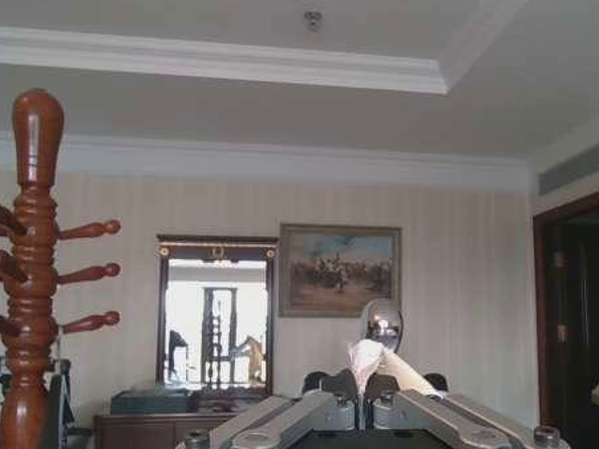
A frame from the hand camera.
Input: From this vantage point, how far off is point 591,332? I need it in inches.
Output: Estimated at 128.7 inches.
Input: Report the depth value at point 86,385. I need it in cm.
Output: 311.9 centimetres from the camera.
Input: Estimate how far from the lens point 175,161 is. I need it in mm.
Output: Its depth is about 3437 millimetres.
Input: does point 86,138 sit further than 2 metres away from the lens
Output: yes
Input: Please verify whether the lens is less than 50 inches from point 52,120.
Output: yes
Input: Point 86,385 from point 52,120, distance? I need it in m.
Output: Approximately 2.519 metres.
